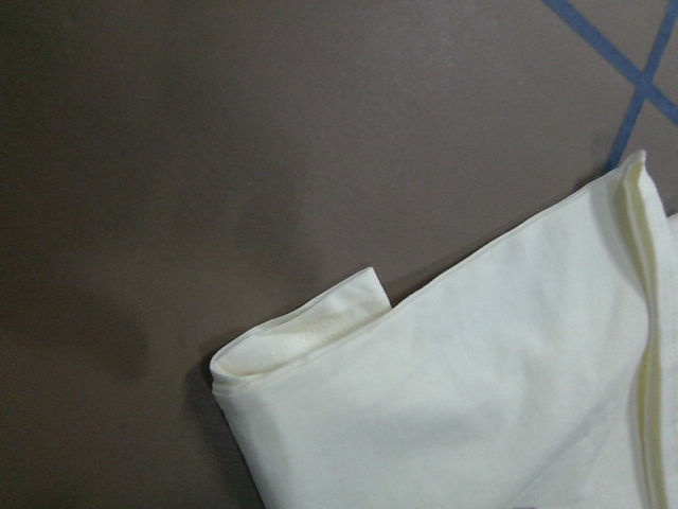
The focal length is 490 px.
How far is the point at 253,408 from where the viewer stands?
0.637 feet

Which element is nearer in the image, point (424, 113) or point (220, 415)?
point (220, 415)

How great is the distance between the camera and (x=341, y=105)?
20.6cm

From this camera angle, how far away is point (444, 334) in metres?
0.23

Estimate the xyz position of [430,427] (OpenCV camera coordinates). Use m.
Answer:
(0.041, 0.077, 0.224)

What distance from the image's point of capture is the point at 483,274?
242 mm

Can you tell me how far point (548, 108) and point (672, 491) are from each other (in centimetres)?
27.1

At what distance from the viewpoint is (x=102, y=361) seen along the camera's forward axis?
0.596 feet

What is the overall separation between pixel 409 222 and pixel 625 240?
0.467ft

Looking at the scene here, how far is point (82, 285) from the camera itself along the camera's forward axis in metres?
0.18

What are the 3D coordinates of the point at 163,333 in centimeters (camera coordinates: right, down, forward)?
(-6.8, 2.9, 18.9)

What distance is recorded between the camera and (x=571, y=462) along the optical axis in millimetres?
287

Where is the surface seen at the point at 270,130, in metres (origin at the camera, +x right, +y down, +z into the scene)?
(-0.027, -0.050, 0.197)

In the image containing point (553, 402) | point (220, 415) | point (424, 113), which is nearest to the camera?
point (220, 415)

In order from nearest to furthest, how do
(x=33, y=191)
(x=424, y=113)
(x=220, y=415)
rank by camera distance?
1. (x=33, y=191)
2. (x=220, y=415)
3. (x=424, y=113)

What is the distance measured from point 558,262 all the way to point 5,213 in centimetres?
24.7

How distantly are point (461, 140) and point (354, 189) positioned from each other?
60 mm

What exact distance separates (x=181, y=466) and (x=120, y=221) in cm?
10.0

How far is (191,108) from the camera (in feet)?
0.60

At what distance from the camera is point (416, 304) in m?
0.22

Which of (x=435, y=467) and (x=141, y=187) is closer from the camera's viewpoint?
(x=141, y=187)

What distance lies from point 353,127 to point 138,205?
0.09 meters

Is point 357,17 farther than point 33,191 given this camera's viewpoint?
Yes
